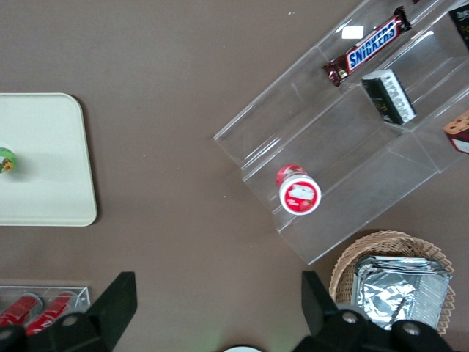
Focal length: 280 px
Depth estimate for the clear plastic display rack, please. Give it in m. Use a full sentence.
In camera coordinates, the clear plastic display rack has a depth of 0.382 m.
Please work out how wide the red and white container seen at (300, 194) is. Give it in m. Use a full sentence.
The true width of the red and white container seen at (300, 194) is 0.051 m.
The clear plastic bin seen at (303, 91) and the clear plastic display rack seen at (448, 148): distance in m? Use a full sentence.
As the crow flies, the clear plastic bin seen at (303, 91) to the clear plastic display rack seen at (448, 148) is 0.240 m.
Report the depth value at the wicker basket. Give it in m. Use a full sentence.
Seen from the camera, the wicker basket lies at a depth of 0.545 m.
